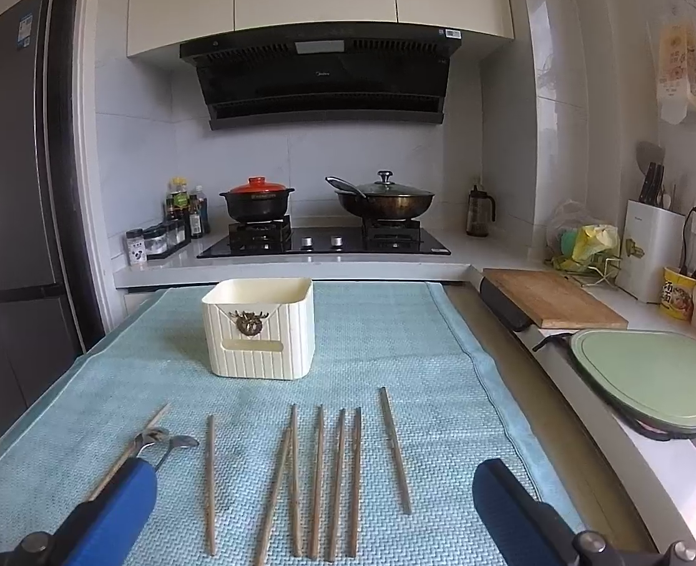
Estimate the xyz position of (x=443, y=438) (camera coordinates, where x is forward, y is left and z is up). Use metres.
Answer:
(0.445, -0.124, -0.191)

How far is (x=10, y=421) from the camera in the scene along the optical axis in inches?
44.96

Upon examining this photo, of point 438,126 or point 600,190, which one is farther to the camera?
point 438,126

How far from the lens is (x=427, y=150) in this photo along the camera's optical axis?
1.485m

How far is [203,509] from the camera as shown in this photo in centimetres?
32.2

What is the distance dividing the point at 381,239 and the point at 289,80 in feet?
2.214

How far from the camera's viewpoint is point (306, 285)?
2.112ft

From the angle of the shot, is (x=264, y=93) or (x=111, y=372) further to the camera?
(x=264, y=93)

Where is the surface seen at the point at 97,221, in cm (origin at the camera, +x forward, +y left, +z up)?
(92.7, 70.7, 20.6)

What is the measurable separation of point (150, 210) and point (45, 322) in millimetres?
556

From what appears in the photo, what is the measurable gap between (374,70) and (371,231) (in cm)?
60.2

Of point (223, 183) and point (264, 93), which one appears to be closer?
point (264, 93)

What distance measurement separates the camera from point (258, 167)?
149.9cm

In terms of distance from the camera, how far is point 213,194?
1.523m

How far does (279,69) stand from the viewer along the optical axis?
121.1cm

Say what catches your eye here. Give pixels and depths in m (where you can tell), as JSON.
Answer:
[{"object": "stove", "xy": [325, 241]}, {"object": "wooden cutting board", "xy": [550, 298], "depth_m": 0.704}, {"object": "green board", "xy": [661, 377]}]

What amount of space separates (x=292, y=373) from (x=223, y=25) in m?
1.105

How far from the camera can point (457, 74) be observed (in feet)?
4.548
